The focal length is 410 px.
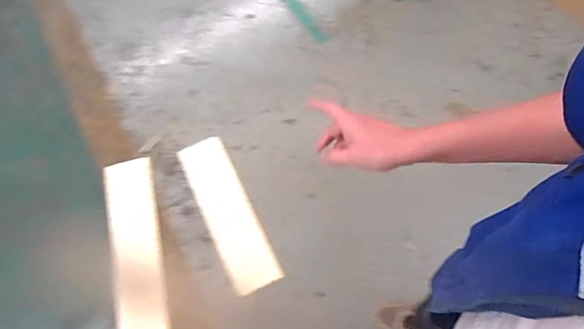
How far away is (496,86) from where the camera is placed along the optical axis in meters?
1.701

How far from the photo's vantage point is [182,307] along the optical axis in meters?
1.384

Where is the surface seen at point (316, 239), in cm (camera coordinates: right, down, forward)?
(8.8, 26.8, 148.7)

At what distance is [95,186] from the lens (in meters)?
1.587

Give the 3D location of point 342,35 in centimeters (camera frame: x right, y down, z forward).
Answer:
(22.3, -57.0, 183.0)

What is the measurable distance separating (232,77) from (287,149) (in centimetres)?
40.2

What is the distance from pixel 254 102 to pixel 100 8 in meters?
0.971

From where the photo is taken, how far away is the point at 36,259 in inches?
57.86

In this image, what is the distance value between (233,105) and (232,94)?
51 millimetres

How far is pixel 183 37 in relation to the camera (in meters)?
1.899

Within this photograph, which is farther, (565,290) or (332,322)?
(332,322)

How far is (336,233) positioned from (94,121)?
1077 mm

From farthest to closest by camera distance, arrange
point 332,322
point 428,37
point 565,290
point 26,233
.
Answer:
point 428,37 > point 26,233 > point 332,322 > point 565,290

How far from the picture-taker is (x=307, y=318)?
1352mm

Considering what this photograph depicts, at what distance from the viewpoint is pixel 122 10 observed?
196.7 cm

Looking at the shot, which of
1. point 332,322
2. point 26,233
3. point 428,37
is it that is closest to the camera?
point 332,322

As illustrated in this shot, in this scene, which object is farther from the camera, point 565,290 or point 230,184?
point 230,184

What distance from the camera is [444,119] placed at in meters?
1.642

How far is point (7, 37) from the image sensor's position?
6.711 feet

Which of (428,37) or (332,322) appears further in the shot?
(428,37)

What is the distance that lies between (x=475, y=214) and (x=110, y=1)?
187.8 cm

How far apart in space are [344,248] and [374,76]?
2.398 ft

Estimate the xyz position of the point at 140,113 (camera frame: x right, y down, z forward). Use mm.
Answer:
(-636, -213, 1746)
